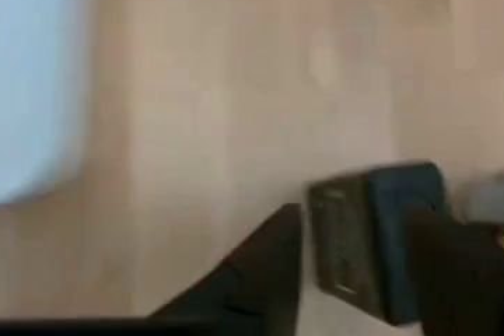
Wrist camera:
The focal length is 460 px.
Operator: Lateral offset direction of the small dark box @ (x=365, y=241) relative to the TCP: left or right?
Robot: Right.
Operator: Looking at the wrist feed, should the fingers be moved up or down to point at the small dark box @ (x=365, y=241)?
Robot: Down.
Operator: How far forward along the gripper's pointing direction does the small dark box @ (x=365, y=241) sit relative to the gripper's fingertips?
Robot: 48 millimetres.
